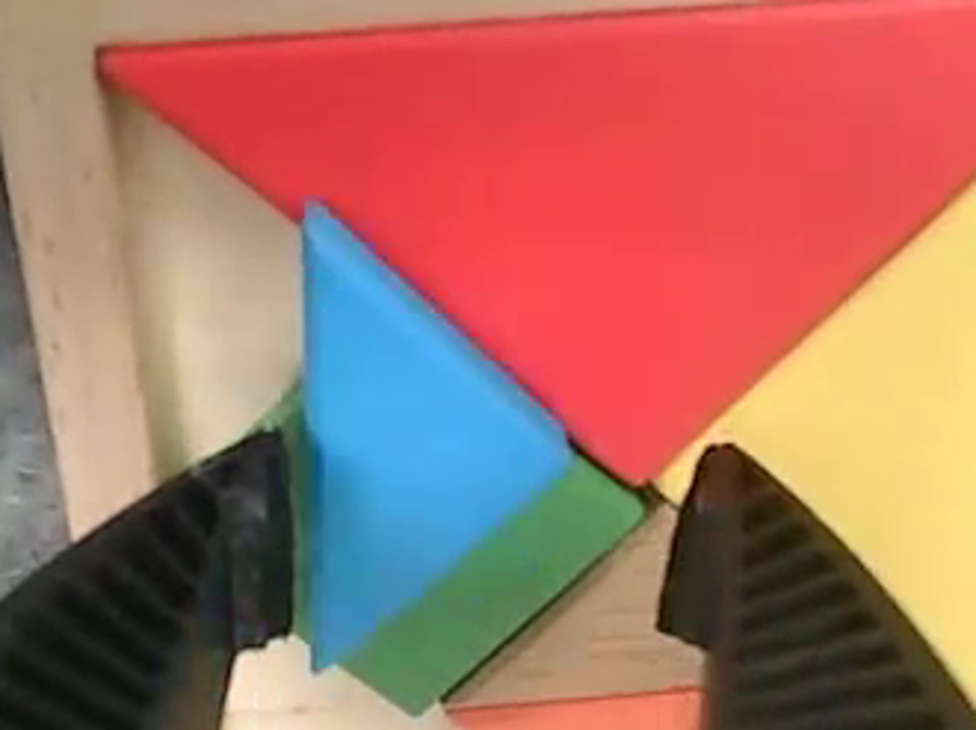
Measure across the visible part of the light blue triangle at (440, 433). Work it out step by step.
True span ≈ 2.3 cm
Edges: (309, 436), (563, 431)
Span in pixels = √((563 − 309)² + (436 − 431)²) = 254 px
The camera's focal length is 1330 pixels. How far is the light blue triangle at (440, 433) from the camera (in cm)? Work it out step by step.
Distance = focal length × true span / span in pixels = 1330 × 2.3 / 254 = 12.0 cm
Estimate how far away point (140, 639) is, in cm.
9.6
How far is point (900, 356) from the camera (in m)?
0.130
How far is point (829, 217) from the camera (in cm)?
12.4
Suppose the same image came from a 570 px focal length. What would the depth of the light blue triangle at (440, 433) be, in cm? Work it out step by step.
Distance = focal length × true span / span in pixels = 570 × 2.3 / 254 = 5.2 cm
